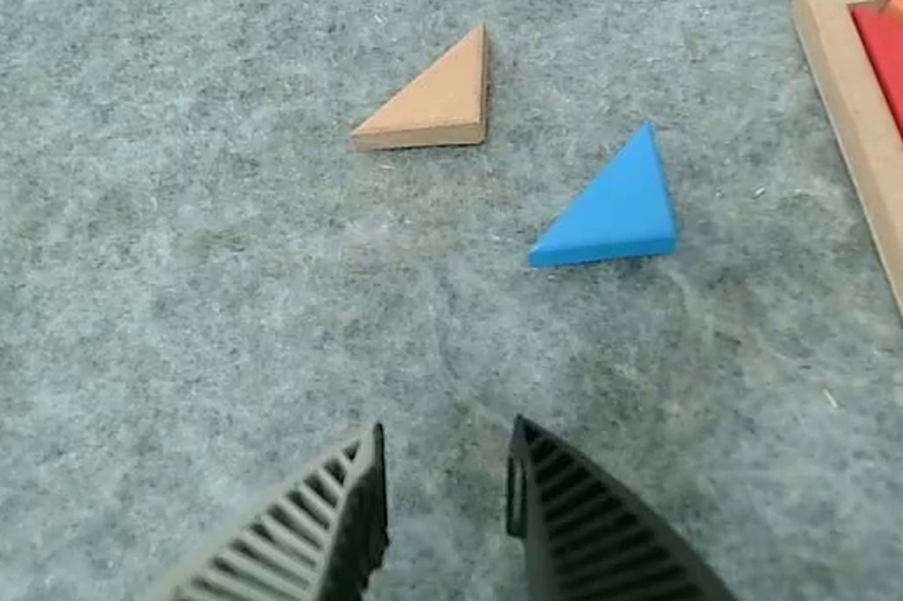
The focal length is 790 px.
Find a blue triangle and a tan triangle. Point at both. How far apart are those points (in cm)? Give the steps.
Blue triangle: pixel (621, 216), depth ≈ 18.6 cm
Tan triangle: pixel (439, 109), depth ≈ 20.3 cm
Offset across the image ≈ 5.3 cm
Depth offset = 20.3 − 18.6 = 1.7 cm
Total distance = √(offset across the image² + depth offset²) = √(5.3² + 1.7²) = 5.6 cm
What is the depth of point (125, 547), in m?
0.170
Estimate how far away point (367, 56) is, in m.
0.228
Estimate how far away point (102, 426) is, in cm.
18.3
